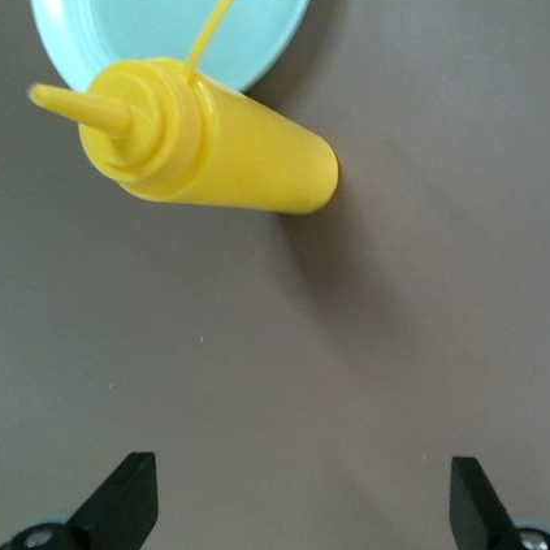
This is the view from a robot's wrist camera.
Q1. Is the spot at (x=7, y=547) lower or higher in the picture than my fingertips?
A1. lower

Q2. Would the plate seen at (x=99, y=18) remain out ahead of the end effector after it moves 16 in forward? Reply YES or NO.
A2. NO

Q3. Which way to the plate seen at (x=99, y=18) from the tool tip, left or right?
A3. left

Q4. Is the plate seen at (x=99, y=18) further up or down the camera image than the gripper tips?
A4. up

